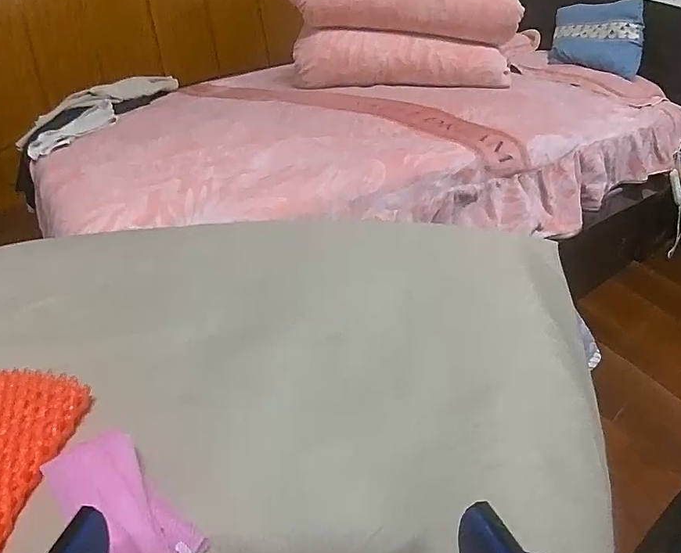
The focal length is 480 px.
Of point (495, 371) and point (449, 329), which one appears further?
point (449, 329)

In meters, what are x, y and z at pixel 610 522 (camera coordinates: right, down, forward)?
(0.107, 0.086, 0.145)

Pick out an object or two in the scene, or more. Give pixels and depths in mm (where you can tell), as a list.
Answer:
- pink bed (321, 157): 709 mm
- pink net (134, 538)
- table (321, 329): 252 mm

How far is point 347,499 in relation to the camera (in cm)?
16.0

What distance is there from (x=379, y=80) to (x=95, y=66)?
2.255m

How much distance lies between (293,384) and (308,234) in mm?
159

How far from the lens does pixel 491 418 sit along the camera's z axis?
0.626 feet

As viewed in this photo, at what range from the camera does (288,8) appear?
3.205 metres

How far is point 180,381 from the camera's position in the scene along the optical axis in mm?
222

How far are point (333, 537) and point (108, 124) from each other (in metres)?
1.493

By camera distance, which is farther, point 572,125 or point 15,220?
point 15,220

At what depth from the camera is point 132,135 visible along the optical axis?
1.060m

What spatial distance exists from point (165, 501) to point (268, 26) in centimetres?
361.6

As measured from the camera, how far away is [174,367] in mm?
232

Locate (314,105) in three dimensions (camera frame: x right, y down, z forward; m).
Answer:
(-0.051, -0.399, 1.064)

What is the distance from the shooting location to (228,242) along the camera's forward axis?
1.163ft

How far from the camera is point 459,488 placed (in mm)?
161

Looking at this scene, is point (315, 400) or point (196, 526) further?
point (315, 400)
